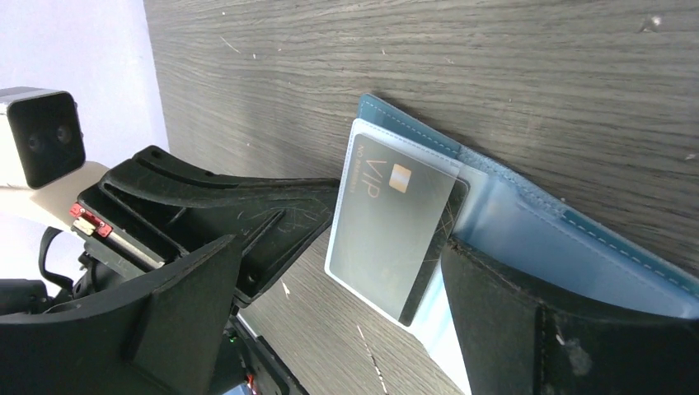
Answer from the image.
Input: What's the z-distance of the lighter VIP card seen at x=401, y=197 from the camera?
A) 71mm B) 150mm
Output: B)
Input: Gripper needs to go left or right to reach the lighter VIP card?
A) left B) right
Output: B)
